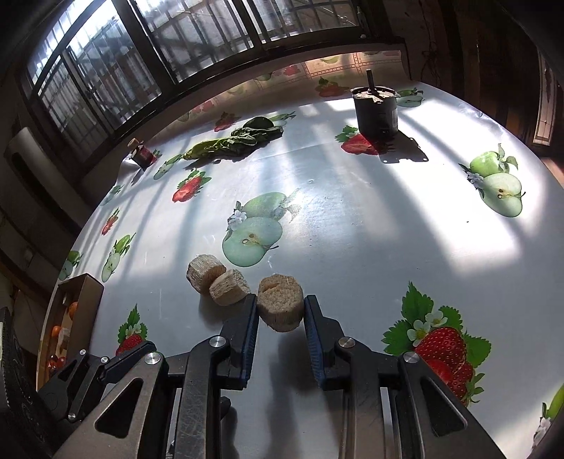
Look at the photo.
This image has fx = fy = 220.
Depth reading at the tiny dark-red jar at (141,154)? Answer in a sentence.
=> I'd estimate 511mm.
Not the pixel distance, the real one: how far is the table at (353,230) from the dark cylindrical pot at (375,111)? Tell me briefly.
=> approx 164mm
Tell me the distance from the viewpoint to the table at (353,230). Answer in a sentence.
=> The depth is 169mm.
Is it the stubby tan cylinder at (280,306) or the dark cylindrical pot at (375,111) that's farther from the camera? Answer in a sentence.
=> That's the dark cylindrical pot.
Between the point at (385,292) and the point at (153,127), how much farther out is the latter? Answer in a sentence.
=> Depth difference is 926mm.
I want the depth gap: how far behind the point at (346,204) is the point at (136,103)? Answer in a sentence.
=> My estimate is 841mm.
Estimate the true distance between the stubby tan cylinder at (280,306) and the point at (385,292). Tell me briefly.
=> Roughly 75mm.
The point at (202,326) is how far from the camera? Answer in a sentence.
=> The camera is 162mm from the point at (202,326).
